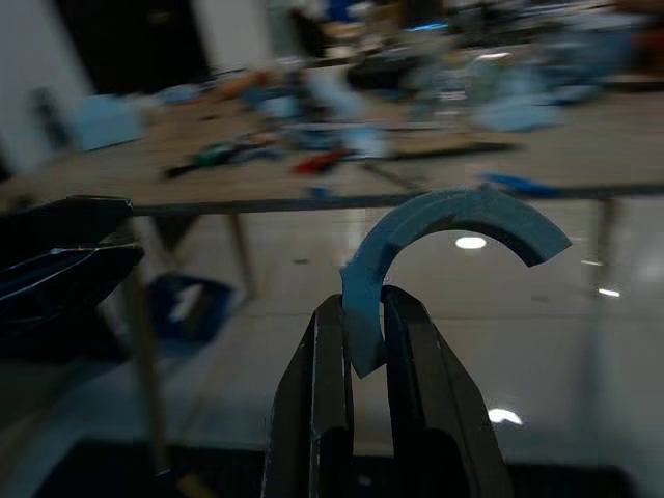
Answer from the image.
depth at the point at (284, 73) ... 836 mm
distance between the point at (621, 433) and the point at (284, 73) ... 999 mm
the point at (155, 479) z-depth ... 931 mm
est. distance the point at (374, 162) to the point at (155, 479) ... 877 mm
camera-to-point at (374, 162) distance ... 509 mm
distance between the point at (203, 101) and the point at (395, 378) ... 913 mm
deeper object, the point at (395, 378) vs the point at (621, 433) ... the point at (621, 433)
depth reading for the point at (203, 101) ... 889 mm
